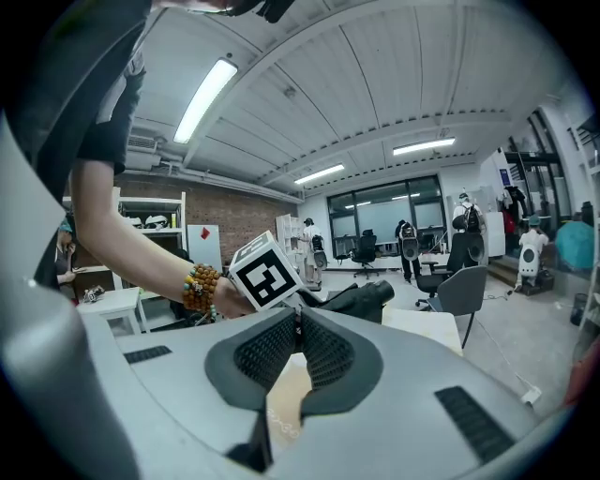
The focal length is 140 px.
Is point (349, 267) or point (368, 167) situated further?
point (349, 267)

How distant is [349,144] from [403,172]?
2197mm

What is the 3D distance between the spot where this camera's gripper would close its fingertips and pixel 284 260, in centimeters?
6.2

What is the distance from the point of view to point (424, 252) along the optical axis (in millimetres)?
3138

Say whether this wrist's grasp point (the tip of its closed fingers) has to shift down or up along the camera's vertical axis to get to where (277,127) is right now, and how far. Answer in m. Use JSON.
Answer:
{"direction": "up", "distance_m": 1.860}

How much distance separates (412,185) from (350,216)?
7.088 feet

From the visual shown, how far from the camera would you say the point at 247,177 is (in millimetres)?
3566

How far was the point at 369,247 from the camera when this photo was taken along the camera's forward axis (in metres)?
3.463

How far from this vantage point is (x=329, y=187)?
4.553m

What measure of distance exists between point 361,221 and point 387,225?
0.822 metres

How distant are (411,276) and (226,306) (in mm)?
3528

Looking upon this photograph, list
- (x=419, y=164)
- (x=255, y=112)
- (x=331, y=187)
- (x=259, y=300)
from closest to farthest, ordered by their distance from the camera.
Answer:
1. (x=259, y=300)
2. (x=255, y=112)
3. (x=419, y=164)
4. (x=331, y=187)

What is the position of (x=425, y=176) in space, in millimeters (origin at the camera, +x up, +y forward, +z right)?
(1806, 3162, 3711)

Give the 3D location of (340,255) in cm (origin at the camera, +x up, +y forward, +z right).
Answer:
(-57.4, 452.7, 137.1)

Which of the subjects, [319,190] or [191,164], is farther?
[319,190]

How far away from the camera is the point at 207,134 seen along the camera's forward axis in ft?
5.848

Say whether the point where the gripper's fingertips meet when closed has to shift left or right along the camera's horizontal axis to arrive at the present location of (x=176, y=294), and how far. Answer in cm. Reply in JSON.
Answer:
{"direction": "left", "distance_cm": 16.7}

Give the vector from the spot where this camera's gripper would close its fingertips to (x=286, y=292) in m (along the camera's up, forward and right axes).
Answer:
(-0.011, 0.054, -0.008)

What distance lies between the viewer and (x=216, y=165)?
2729mm

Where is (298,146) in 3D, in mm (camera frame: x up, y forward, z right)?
(1815, 2534, -8)

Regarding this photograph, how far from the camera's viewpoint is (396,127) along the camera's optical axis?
1.775m

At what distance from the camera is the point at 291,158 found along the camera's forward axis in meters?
2.948

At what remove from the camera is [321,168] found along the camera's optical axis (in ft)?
11.500

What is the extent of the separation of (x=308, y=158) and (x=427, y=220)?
3704 millimetres

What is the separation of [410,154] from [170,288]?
173.29 inches

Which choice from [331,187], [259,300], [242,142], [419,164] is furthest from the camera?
[331,187]

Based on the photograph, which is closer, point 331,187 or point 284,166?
point 284,166
